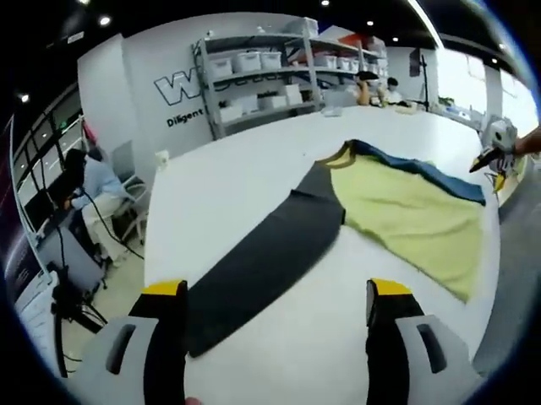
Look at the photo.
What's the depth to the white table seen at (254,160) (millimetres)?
roughly 557 mm
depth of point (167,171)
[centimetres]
roughly 67.6 cm
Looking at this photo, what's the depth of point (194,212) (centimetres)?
roughly 37.4 cm
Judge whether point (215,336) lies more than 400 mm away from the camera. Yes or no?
no
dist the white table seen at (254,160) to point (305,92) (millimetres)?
roughly 2818 mm
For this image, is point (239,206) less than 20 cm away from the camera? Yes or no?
no
